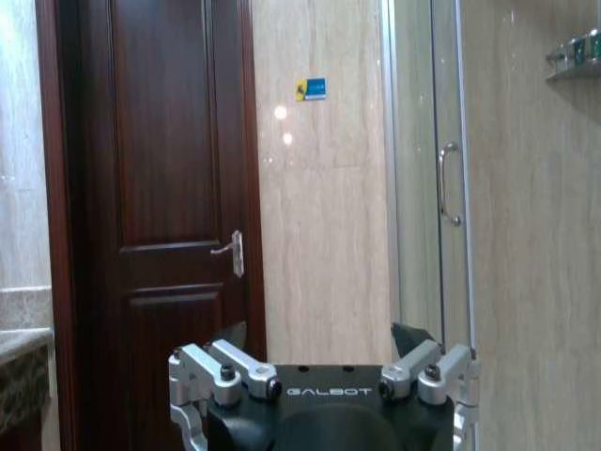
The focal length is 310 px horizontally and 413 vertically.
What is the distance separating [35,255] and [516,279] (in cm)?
203.2

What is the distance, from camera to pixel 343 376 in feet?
0.473

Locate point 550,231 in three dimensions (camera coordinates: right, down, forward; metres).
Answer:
(1.075, -0.002, 1.314)

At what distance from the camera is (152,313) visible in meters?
1.347

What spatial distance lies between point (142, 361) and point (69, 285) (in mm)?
378

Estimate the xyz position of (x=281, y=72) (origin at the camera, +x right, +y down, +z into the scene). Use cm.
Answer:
(-9.9, -50.0, 126.7)

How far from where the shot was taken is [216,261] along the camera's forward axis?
135.3cm

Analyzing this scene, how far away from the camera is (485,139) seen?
130.1cm

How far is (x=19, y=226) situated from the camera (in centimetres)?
123.6

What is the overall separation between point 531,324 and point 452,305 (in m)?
0.733

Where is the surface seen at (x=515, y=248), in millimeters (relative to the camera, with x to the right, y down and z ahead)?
(907, 53, 1300)

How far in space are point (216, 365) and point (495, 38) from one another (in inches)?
62.50

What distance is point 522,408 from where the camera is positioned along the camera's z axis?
1299 mm

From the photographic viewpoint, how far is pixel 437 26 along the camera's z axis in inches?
33.02

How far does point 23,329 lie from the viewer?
1219 mm

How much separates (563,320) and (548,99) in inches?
28.82

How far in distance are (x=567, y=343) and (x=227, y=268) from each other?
1.515 meters

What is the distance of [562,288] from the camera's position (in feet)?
4.328
